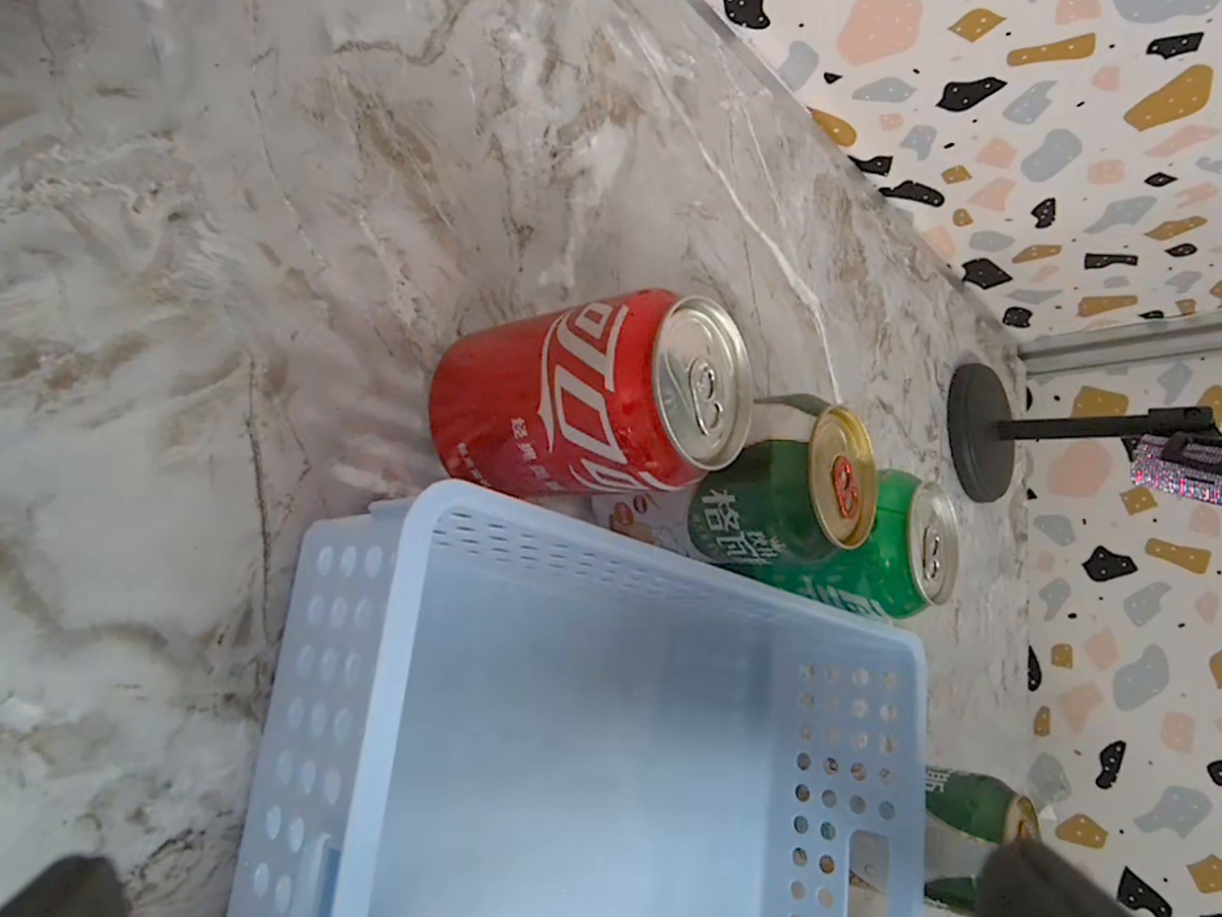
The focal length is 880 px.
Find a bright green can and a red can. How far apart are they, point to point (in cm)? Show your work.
Bright green can: pixel (894, 574), depth ≈ 38.9 cm
Red can: pixel (586, 400), depth ≈ 29.1 cm
Offset across the image ≈ 15.7 cm
Depth offset = 38.9 - 29.1 = 9.8 cm
Total distance = sqrt(offset across the image^2 + depth offset^2) = sqrt(15.7^2 + 9.8^2) = 18.5 cm
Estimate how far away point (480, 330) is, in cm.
34.9
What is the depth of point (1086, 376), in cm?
86.1
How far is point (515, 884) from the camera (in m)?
0.354
